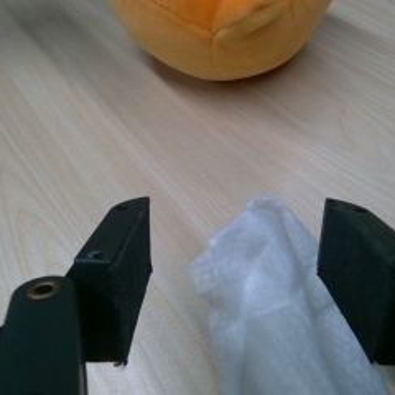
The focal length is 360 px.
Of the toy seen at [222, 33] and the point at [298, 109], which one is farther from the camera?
The point at [298, 109]

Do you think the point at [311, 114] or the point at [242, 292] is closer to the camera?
The point at [242, 292]

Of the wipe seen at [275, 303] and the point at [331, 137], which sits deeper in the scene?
The point at [331, 137]

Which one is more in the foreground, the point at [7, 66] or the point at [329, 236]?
The point at [329, 236]

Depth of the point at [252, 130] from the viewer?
21.1 cm

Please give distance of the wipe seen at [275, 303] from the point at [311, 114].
12.7 cm

